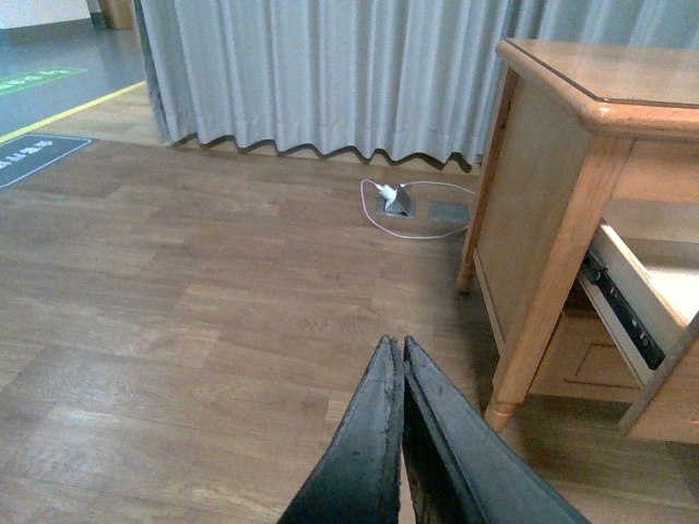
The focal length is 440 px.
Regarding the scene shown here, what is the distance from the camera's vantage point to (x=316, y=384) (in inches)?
30.57

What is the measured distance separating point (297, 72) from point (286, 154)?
0.301 metres

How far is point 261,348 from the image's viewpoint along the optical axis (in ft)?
2.760

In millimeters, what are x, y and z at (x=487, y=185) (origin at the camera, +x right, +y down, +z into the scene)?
(262, -157, 823)

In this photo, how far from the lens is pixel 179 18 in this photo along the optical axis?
1.412m

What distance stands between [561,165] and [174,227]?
1013 millimetres

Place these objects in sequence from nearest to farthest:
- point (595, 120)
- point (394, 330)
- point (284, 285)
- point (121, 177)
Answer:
1. point (595, 120)
2. point (394, 330)
3. point (284, 285)
4. point (121, 177)

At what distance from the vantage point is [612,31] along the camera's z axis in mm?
1117

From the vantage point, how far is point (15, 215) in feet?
3.908

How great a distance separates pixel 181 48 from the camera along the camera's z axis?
148.9cm

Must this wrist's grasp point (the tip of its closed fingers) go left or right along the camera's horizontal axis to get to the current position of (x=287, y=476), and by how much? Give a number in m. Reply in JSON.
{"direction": "left", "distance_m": 0.099}

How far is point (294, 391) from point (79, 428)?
13.42 inches

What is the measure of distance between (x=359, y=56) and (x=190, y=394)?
120.8 centimetres

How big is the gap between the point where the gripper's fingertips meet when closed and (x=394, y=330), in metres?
0.811

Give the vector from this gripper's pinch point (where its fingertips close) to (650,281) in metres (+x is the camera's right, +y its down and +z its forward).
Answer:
(0.257, -0.007, 0.281)

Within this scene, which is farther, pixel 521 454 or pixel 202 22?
pixel 202 22

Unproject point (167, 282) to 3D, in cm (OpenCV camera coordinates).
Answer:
(-41.5, 3.3, 99.4)

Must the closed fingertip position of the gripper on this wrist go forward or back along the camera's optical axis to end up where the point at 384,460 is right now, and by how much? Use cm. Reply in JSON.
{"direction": "back", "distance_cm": 3.8}

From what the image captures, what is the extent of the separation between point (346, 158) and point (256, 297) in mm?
872

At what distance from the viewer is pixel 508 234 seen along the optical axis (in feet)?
2.206

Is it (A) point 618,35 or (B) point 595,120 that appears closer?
(B) point 595,120

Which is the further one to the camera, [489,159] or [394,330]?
[394,330]

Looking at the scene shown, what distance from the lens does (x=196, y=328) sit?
2.889ft

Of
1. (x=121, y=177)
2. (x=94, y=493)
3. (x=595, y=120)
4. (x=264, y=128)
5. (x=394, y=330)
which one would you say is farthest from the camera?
(x=264, y=128)

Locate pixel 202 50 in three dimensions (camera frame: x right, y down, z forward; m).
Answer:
(-0.504, -0.748, 1.487)

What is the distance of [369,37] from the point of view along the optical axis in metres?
1.411

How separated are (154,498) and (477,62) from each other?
147.1cm
